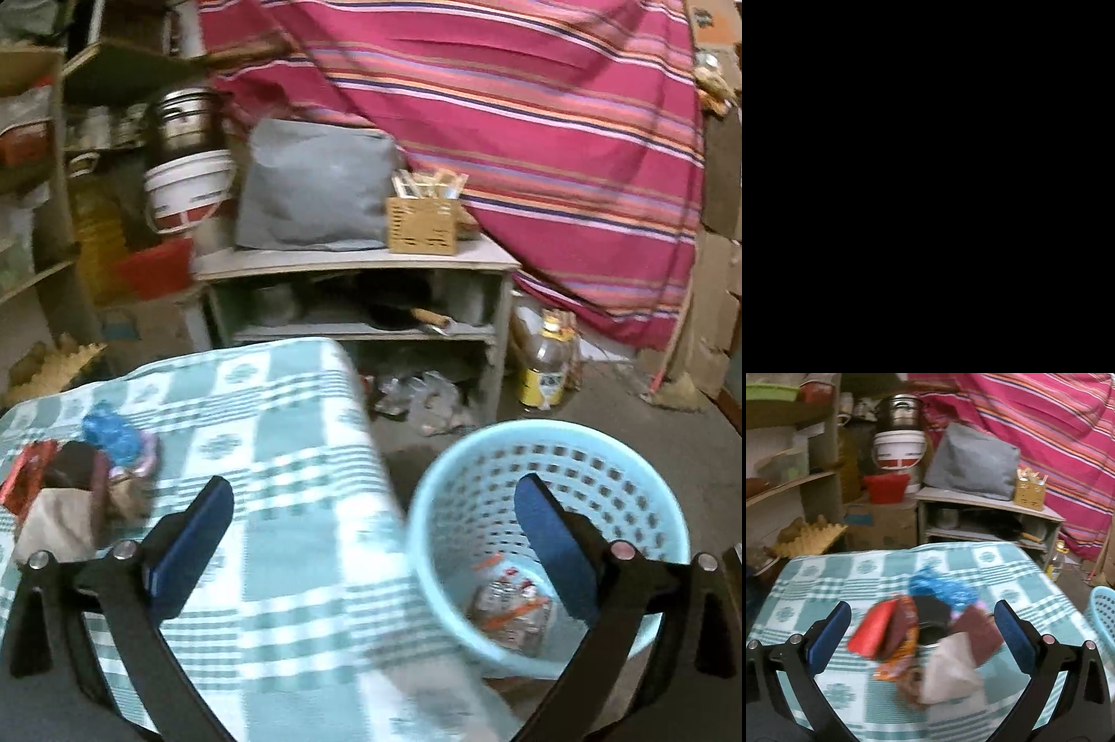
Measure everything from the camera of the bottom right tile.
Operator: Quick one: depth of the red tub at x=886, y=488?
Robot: The red tub at x=886, y=488 sits about 723 mm away.
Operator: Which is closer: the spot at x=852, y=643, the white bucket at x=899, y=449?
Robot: Closer: the spot at x=852, y=643
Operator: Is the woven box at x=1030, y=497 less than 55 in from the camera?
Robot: Yes.
